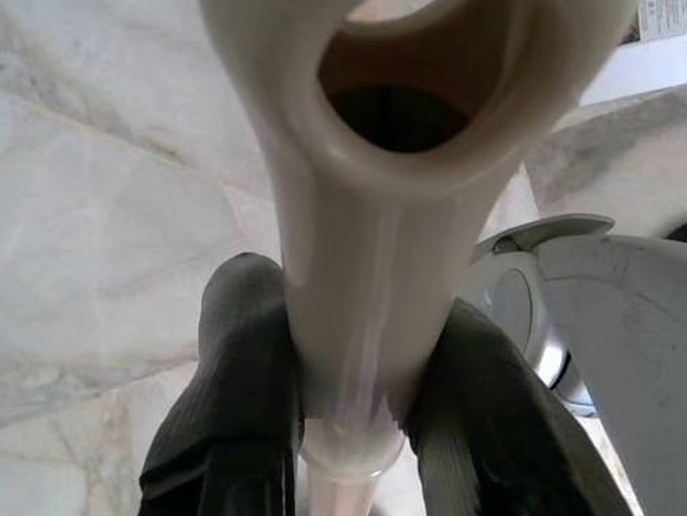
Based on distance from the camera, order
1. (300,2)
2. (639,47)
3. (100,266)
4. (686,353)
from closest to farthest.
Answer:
(300,2)
(686,353)
(639,47)
(100,266)

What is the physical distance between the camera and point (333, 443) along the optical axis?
0.092m

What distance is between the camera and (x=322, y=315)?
6.6 cm

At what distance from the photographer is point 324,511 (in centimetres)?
11.4

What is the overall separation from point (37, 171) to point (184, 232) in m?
0.202

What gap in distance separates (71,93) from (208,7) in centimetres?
69.9

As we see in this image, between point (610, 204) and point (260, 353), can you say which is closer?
point (260, 353)

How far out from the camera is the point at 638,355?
0.629 ft

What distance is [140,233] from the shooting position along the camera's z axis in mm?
690

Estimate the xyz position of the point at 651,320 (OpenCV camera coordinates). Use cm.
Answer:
(10.4, 2.1, 19.3)

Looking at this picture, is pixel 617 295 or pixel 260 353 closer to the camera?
pixel 260 353

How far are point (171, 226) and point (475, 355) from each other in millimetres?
662

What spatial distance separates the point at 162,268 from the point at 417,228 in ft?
2.246

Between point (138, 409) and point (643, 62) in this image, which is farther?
point (138, 409)

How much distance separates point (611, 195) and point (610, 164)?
0.034 meters

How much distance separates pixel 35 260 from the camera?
0.703 m

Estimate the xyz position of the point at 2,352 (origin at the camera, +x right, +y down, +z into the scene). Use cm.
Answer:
(-47.0, 13.0, 73.0)

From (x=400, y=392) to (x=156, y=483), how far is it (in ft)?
0.116

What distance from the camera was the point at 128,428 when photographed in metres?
0.745

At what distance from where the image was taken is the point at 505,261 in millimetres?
312

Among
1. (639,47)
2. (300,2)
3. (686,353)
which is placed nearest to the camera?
(300,2)

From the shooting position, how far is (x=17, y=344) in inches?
28.60

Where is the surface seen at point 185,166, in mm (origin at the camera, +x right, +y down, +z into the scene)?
(-192, -112, 670)
